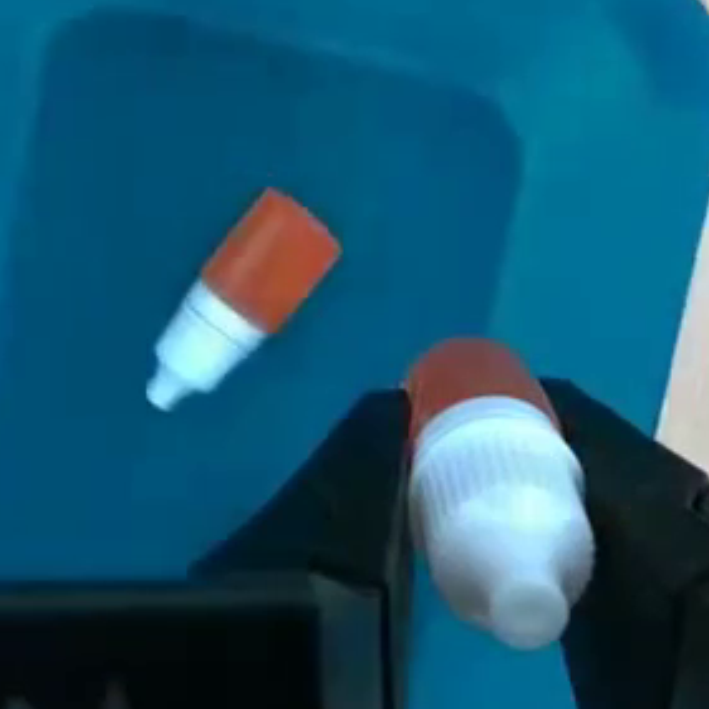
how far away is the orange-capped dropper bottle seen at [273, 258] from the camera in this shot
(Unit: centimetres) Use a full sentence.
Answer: The range from the camera to the orange-capped dropper bottle seen at [273, 258] is 17.1 cm.
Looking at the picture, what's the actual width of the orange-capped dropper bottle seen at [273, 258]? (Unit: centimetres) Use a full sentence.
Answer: The orange-capped dropper bottle seen at [273, 258] is roughly 1.8 cm across.
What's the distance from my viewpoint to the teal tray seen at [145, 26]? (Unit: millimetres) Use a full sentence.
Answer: The teal tray seen at [145, 26] lies at roughly 174 mm from the camera.
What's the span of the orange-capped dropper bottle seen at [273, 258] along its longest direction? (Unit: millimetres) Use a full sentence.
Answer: Lengthwise, the orange-capped dropper bottle seen at [273, 258] comes in at around 52 mm.
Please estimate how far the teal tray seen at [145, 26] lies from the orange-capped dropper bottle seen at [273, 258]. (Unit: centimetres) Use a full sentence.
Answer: The actual distance between the teal tray seen at [145, 26] and the orange-capped dropper bottle seen at [273, 258] is close to 5.7 cm.
